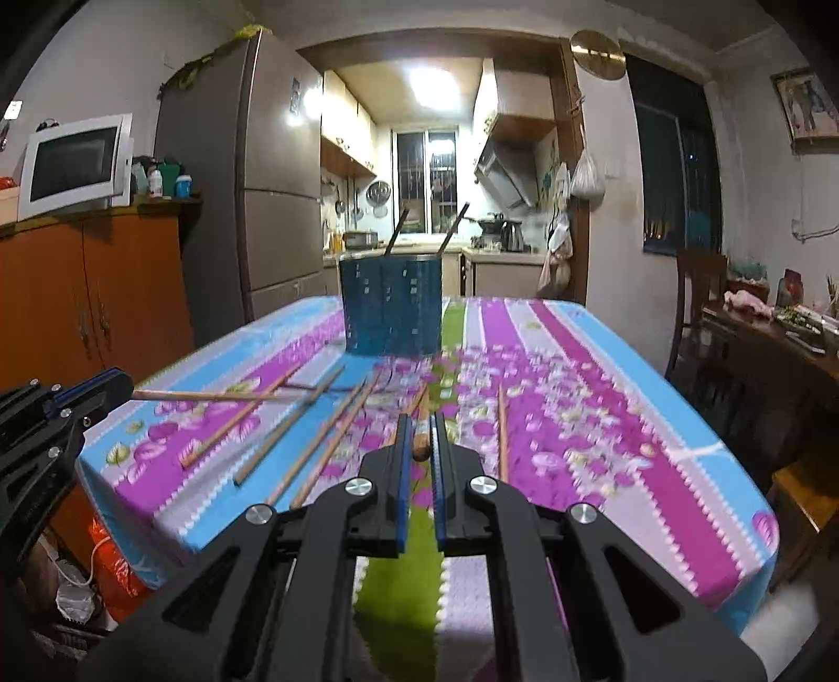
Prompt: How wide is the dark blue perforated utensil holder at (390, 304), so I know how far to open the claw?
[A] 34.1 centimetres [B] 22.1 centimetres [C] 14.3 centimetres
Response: C

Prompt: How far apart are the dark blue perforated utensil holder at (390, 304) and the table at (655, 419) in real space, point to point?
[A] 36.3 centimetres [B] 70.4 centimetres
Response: A

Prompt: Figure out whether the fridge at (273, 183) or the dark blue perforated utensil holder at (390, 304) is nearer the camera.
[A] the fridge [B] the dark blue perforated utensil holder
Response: B

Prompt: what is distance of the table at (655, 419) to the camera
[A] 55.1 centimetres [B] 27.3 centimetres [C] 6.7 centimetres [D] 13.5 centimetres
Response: B

